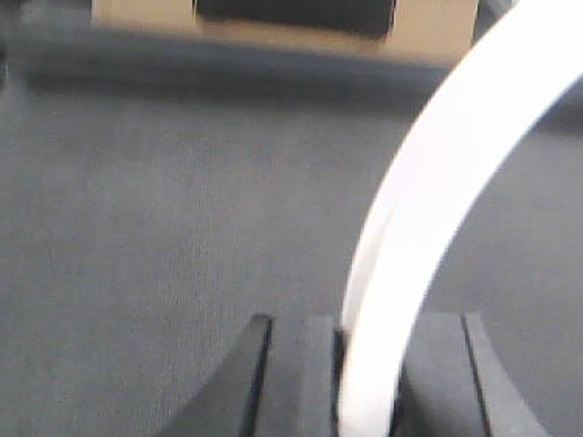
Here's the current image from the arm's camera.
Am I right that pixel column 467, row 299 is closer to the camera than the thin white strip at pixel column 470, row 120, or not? Nope.
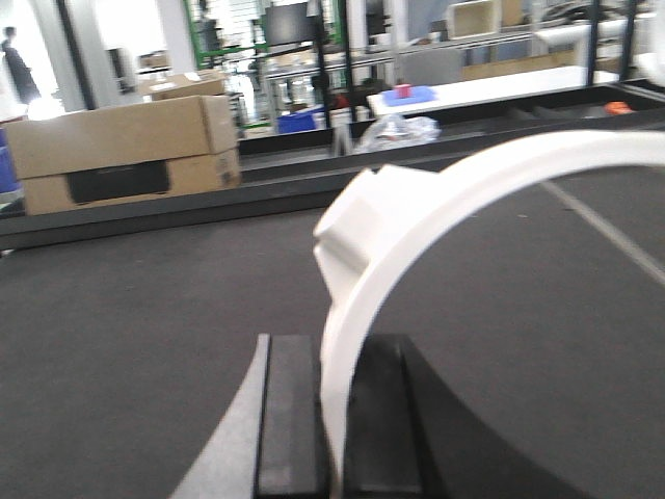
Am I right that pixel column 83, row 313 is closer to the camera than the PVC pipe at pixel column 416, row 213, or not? Nope.
